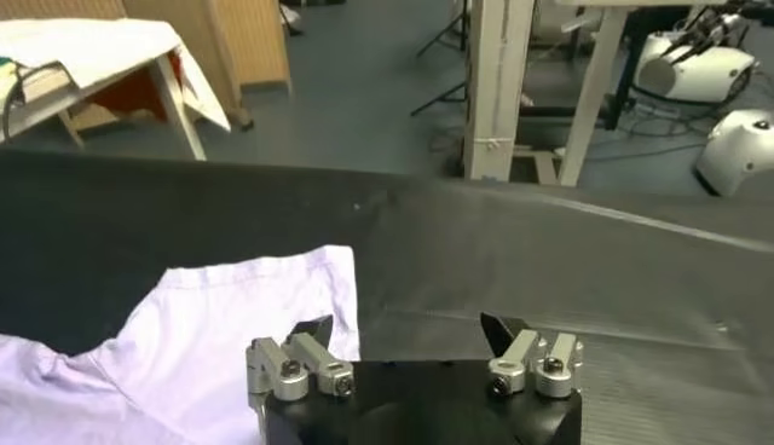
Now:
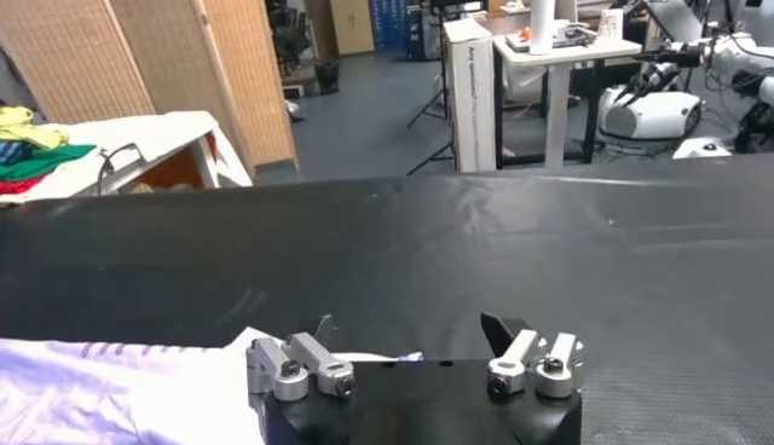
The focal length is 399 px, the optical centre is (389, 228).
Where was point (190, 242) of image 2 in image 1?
[77, 258]
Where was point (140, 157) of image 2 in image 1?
[70, 82]
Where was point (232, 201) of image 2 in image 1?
[156, 185]
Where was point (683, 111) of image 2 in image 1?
[732, 73]
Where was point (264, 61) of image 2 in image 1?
out of view
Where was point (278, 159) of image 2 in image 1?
[269, 79]
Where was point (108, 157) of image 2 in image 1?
[21, 79]
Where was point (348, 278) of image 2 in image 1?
hidden
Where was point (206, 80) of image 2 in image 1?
out of view
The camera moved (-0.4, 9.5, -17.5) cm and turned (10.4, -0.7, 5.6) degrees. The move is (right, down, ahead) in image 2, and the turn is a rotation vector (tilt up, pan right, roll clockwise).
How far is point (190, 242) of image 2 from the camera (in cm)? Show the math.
Same point in image 1: (77, 258)
Lens distortion: small
Without the rotation = (77, 258) rotated by (-10.4, 0.7, -5.6) degrees = (81, 363)
Parallax in y = 363 - 242 = 121 px
Pixels from centre = 363 - 228 = 135 px
Depth = (focal length * move down - pixels from centre * move ahead) / parallax = (399 * 9.5 - 135 * (-17.5)) / 121 = (3790.5 - (-2362.5)) / 121 = 6153 / 121 = 50.9 cm
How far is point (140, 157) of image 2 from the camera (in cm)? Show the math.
Same point in image 1: (70, 82)
Lens distortion: small
Without the rotation = (70, 82) rotated by (-10.4, 0.7, -5.6) degrees = (82, 190)
Parallax in x = 82 - 140 = -58 px
Pixels from centre = 82 - 389 = -307 px
Depth = (focal length * move right - pixels from centre * move ahead) / parallax = (399 * (-0.4) - (-307) * (-17.5)) / (-58) = (-159.6 - 5372.5) / (-58) = -5532.1 / (-58) = 95.4 cm
